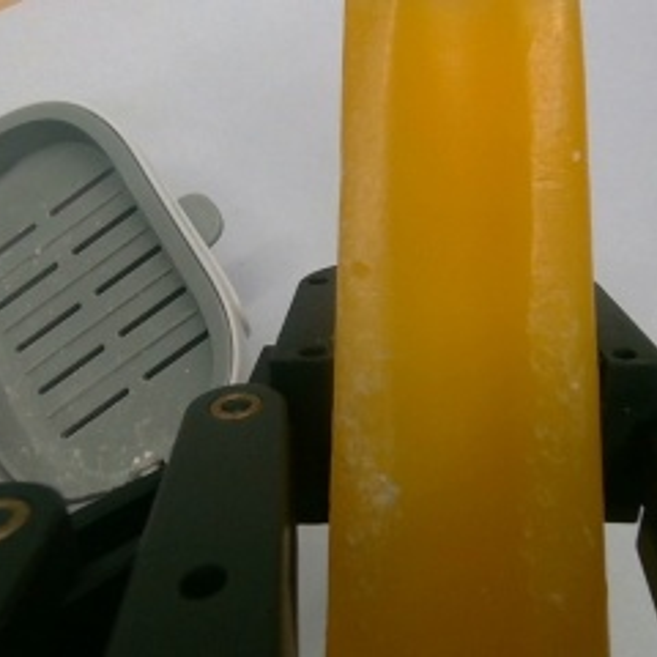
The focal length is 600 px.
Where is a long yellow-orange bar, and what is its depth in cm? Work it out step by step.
Location: (466, 472)
Endpoints: (338, 328), (592, 328)
Apparent size = 592 − 338 = 254 px
True size ≈ 3.2 cm
Depth = focal length × true size ÷ apparent size = 600 × 3.2 ÷ 254 = 7.6 cm
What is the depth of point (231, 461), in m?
0.068
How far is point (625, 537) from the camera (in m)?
0.216
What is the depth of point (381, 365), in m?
0.074
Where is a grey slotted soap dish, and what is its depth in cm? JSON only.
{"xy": [56, 327], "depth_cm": 18.8}
